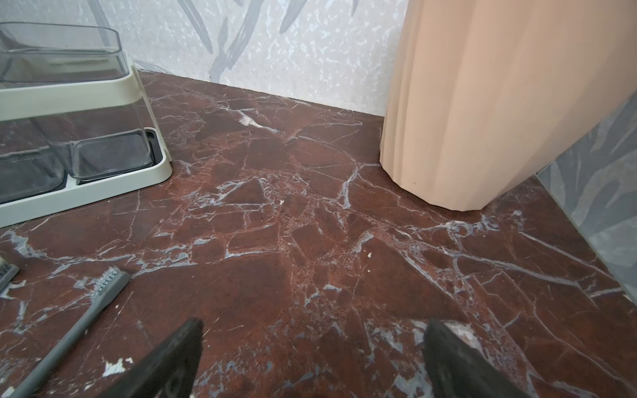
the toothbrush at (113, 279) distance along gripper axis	5.8 centimetres
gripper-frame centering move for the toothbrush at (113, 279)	left: 14.4 centimetres; down: 3.3 centimetres
